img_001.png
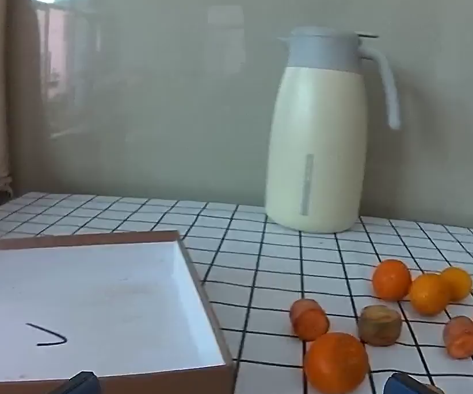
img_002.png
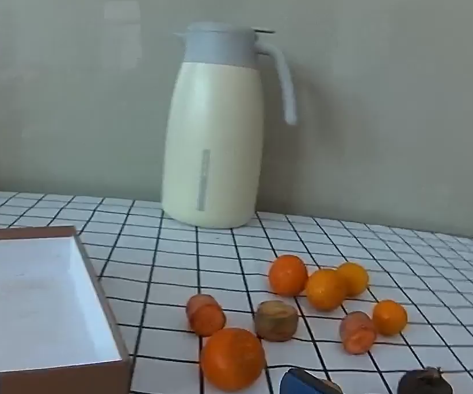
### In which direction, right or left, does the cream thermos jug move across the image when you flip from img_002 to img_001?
right

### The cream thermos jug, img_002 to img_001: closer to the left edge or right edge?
right edge

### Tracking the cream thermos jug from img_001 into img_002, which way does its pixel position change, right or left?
left

